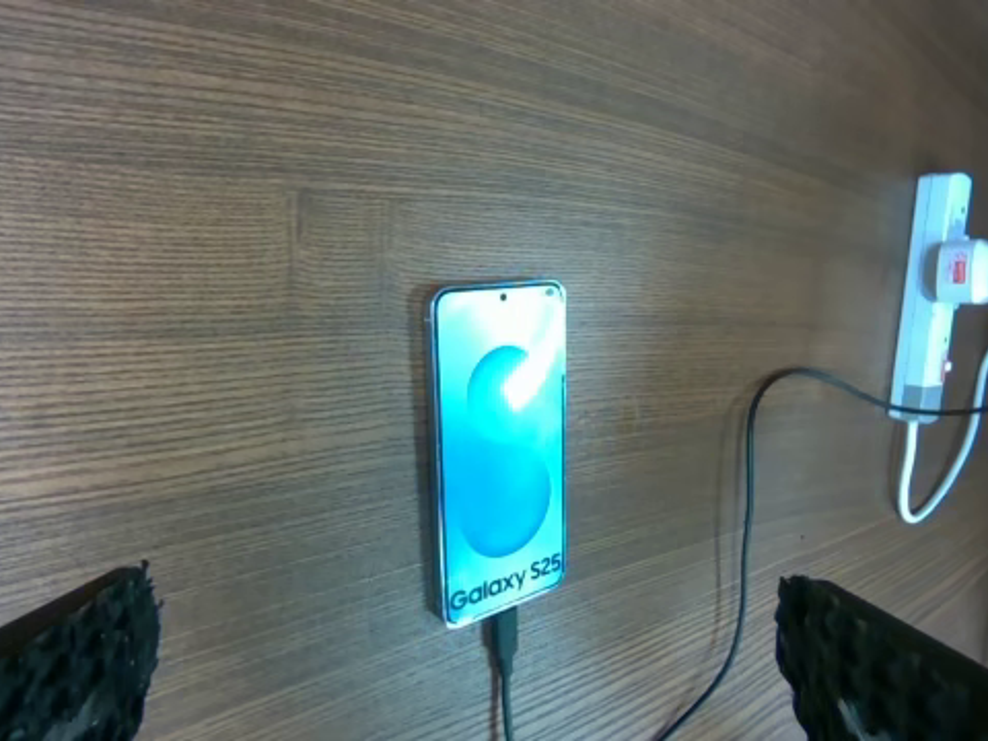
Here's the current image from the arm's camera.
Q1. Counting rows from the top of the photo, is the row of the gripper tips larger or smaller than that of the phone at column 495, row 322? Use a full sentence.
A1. The row number is larger for the gripper tips.

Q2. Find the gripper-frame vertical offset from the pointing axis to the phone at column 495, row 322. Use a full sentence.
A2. The up/down move of the end effector in its own frame that lines it up with the phone at column 495, row 322 is 0.031 m down.

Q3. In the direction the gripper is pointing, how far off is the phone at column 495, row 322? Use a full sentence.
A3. The forward distance from the fingertips along the gripper's axis to the phone at column 495, row 322 is 0.186 m.

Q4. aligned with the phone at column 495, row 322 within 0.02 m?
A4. nope

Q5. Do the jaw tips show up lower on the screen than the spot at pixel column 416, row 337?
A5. Yep.

